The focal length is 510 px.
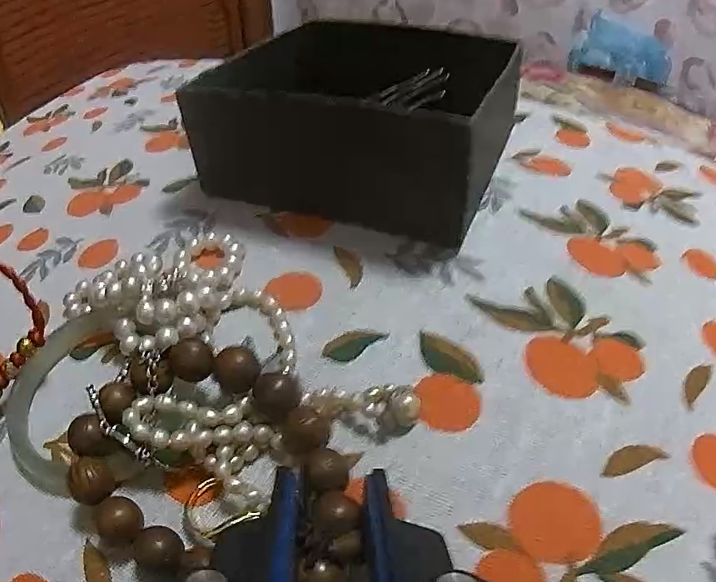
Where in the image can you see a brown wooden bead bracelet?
[251,382]

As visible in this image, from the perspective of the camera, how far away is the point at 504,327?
17.3cm

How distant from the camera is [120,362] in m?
0.167

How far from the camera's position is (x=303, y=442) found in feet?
0.431

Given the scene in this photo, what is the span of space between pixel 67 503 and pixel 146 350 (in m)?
0.055

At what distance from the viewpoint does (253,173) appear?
0.219m

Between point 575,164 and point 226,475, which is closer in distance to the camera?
point 226,475

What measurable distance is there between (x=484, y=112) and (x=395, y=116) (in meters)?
0.033

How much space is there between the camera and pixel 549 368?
160mm

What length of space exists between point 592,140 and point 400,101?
119mm

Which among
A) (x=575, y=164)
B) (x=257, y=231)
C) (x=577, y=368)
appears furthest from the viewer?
(x=575, y=164)

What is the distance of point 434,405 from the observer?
151 millimetres

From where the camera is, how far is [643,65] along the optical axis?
61.34 inches

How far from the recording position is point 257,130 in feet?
0.658

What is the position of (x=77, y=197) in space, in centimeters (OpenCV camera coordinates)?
(-15.5, -5.7, 25.4)

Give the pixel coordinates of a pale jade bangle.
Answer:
(23,396)

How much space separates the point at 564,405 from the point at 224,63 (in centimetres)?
20.9

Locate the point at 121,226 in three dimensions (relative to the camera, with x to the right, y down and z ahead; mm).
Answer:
(-113, -34, 228)

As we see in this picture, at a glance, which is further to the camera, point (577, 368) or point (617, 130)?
point (617, 130)
